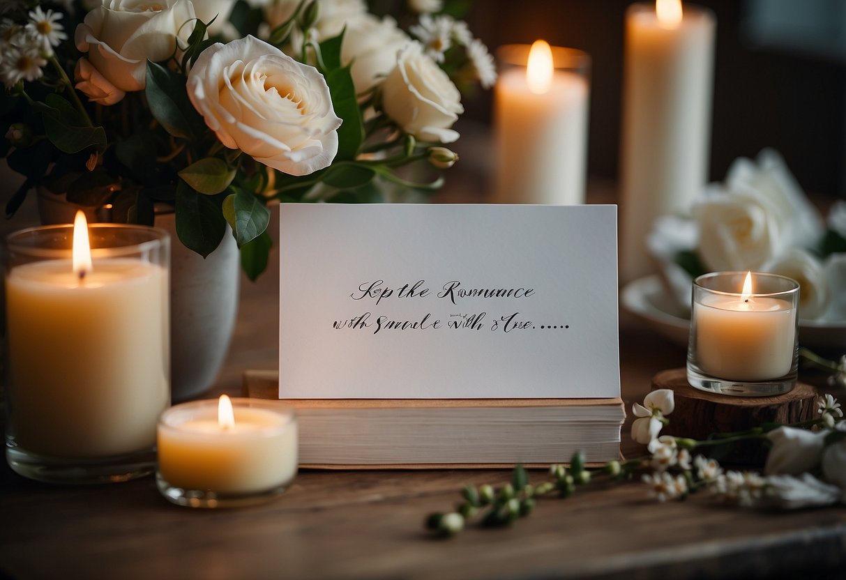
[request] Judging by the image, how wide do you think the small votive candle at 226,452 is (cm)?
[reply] About 5.7 cm across.
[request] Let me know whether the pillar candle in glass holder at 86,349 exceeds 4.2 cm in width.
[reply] Yep.
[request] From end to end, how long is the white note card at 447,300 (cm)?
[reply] That's around 15.1 cm.
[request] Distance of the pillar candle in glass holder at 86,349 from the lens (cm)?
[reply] Estimated at 59.5 cm.
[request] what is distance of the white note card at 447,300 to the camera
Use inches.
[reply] It's 25.0 in away.
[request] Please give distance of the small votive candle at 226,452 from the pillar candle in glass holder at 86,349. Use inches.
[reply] I'd say 3.0 in.
